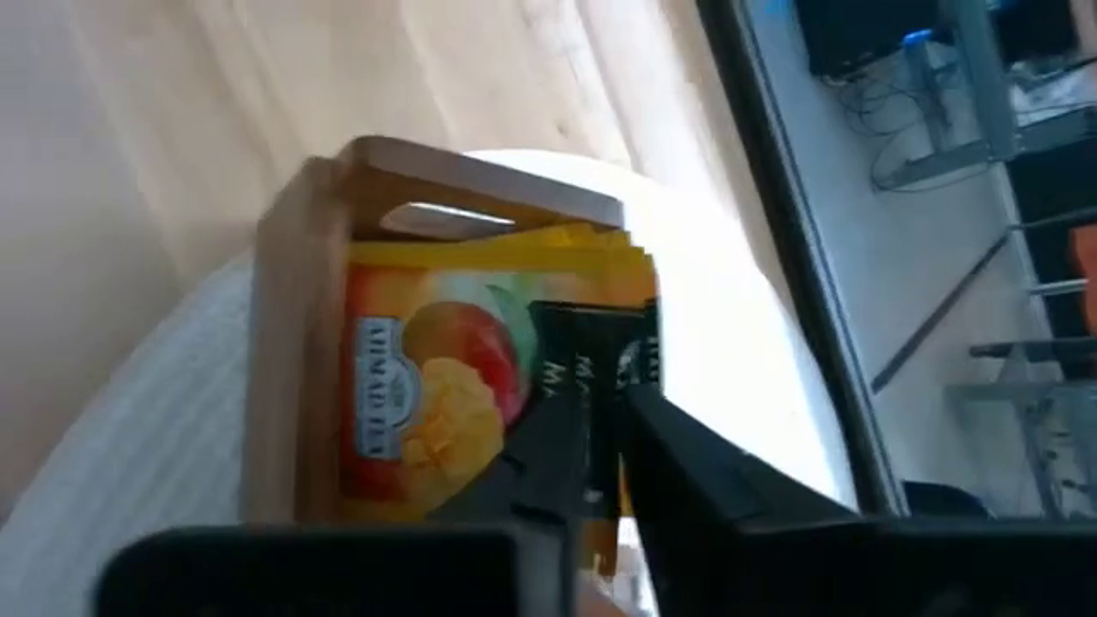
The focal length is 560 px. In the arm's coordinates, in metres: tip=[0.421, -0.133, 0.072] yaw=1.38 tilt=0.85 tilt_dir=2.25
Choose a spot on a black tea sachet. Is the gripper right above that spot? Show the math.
Black tea sachet: at (599, 340)
Where the gripper would land: (436, 422)
Offset right in the image ≈ 0.002 m
Offset up in the image ≈ 0.015 m
Image right, in the arm's axes = (cos(yaw), sin(yaw)) = (cos(1.38), sin(1.38)) = (0.190, 0.982)
Image up, in the arm's axes = (-sin(yaw), cos(yaw)) = (-0.982, 0.190)
Move = offset right × image right + offset up × image up = 0.002 × (0.190, 0.982) + 0.015 × (-0.982, 0.190) = (-0.014, 0.005) m
New position = tip + move = (0.421, -0.133) + (-0.014, 0.005) = (0.407, -0.128) m
Distance to move = √((-0.014)² + 0.005²) = 0.015 m
Lined up (within 0.02 m)? 0.015 < 0.02, so yes
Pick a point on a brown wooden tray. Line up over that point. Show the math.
Brown wooden tray: at (300, 257)
Where the gripper would land: (436, 422)
Offset right in the image ≈ -0.053 m
Offset up in the image ≈ 0.030 m
Image right, in the arm's axes = (cos(yaw), sin(yaw)) = (cos(1.38), sin(1.38)) = (0.190, 0.982)
Image up, in the arm's axes = (-sin(yaw), cos(yaw)) = (-0.982, 0.190)
Move = offset right × image right + offset up × image up = -0.053 × (0.190, 0.982) + 0.030 × (-0.982, 0.190) = (-0.040, -0.046) m
New position = tip + move = (0.421, -0.133) + (-0.040, -0.046) = (0.381, -0.179) m
Distance to move = √((-0.040)² + (-0.046)²) = 0.061 m
Lined up already (within 0.02 m)? 0.061 ≥ 0.02, so no
